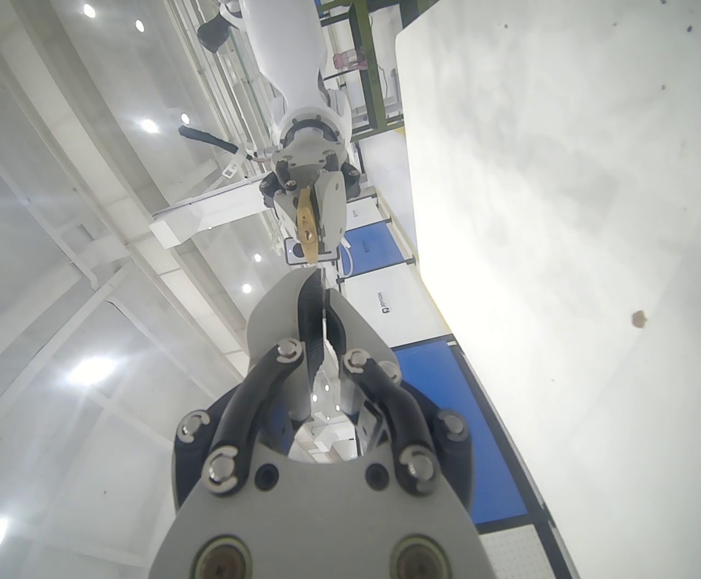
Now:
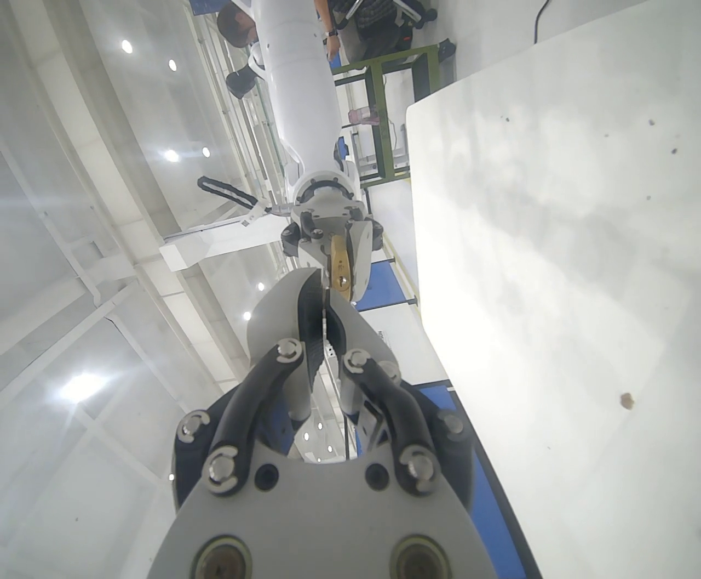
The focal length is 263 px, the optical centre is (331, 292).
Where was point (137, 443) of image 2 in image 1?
[154, 416]
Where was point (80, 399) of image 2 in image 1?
[92, 383]
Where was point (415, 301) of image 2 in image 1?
[413, 261]
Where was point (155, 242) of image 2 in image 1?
[144, 219]
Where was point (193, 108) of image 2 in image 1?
[166, 71]
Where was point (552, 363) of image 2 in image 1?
[556, 293]
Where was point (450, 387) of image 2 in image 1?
[452, 341]
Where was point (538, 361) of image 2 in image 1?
[540, 294]
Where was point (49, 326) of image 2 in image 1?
[50, 313]
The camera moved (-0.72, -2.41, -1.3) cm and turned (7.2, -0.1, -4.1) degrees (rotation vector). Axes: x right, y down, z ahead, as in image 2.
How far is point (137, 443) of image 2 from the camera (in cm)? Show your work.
Same point in image 1: (154, 416)
Lens distortion: too large to triangulate
Depth by eye ≈ 283.4 cm
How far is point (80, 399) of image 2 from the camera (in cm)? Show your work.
Same point in image 1: (92, 383)
Lens distortion: too large to triangulate
Depth by eye ≈ 240.3 cm
